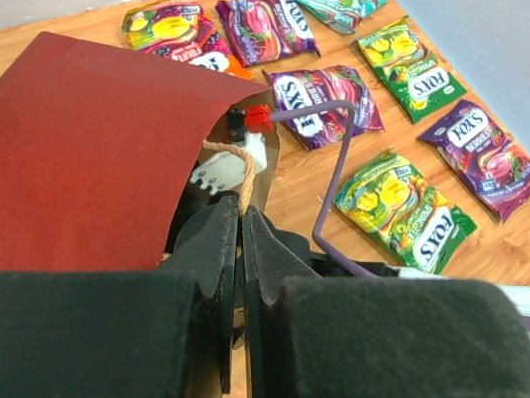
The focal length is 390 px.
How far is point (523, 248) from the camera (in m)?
0.545
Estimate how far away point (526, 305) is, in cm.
19.1
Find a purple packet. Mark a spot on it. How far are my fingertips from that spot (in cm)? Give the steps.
Where the fingertips would meet: pixel (239, 210), depth ≈ 14.9 cm
Purple packet: pixel (487, 160), depth ≈ 57.8 cm
Forward = object depth - fingertip depth = 57.8 - 14.9 = 42.9 cm
Right of the fingertips ≈ 36.9 cm
Down from the fingertips ≈ -2.0 cm
Distance = √(forward² + right² + down²) = √(42.9² + 36.9² + (-2.0)²) = 56.6 cm
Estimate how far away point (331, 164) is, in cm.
54.1
